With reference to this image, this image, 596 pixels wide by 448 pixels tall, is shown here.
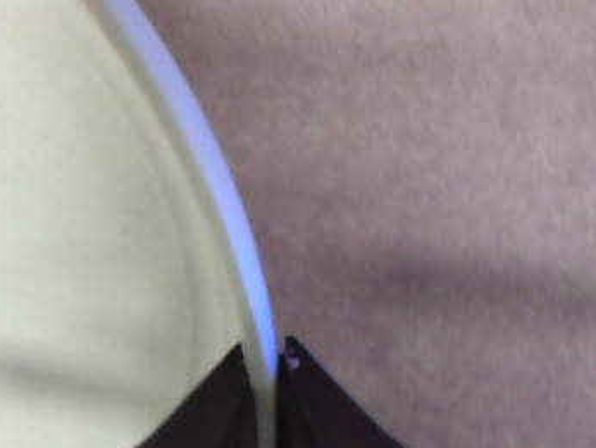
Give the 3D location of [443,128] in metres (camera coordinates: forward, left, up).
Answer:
(0.265, -0.049, 0.032)

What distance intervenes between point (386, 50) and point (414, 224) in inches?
2.43

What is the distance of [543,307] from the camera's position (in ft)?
0.820

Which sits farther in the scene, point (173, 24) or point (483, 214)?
point (173, 24)

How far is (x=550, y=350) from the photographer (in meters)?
0.249

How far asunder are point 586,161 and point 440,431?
0.325 ft

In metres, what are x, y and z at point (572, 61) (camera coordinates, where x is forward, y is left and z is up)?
(0.249, -0.086, 0.051)

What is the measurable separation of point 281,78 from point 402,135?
0.052 metres

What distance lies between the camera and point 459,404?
0.260 m

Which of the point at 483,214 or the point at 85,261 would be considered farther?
the point at 483,214

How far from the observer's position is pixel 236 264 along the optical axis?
0.109 meters

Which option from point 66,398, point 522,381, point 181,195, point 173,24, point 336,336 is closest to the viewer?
point 181,195

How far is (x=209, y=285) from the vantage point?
0.449 ft

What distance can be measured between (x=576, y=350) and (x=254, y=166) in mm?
129

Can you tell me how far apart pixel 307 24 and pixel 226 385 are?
0.661 feet

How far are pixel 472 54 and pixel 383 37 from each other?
32mm

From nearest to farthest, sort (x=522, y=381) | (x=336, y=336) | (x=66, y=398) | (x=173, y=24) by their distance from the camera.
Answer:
(x=66, y=398) < (x=522, y=381) < (x=336, y=336) < (x=173, y=24)

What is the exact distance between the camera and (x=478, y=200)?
0.259 m

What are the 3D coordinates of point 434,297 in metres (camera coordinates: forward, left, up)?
(0.264, -0.046, -0.024)

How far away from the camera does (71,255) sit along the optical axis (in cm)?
15.0

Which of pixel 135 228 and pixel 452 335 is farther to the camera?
pixel 452 335

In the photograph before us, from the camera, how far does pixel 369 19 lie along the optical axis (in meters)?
0.277

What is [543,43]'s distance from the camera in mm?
253
